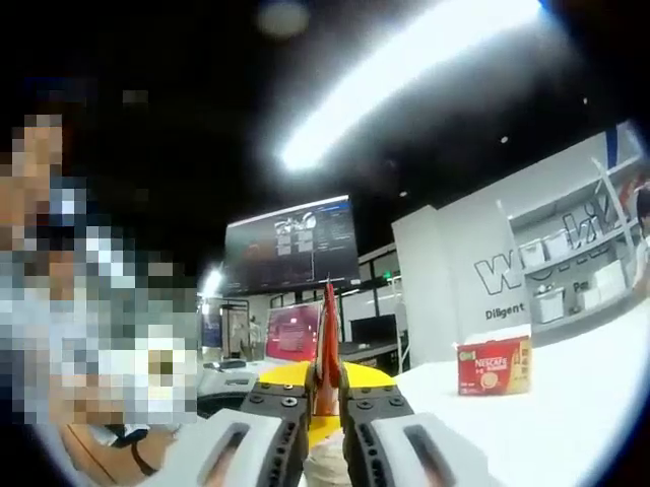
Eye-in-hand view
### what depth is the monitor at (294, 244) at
0.83 metres

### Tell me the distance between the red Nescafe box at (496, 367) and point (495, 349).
0.05 metres

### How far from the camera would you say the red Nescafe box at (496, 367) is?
0.40 metres

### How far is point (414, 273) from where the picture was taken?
2.79 metres

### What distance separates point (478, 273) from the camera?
2.26 metres

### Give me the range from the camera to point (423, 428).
0.05 metres

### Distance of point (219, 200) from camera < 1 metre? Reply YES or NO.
NO

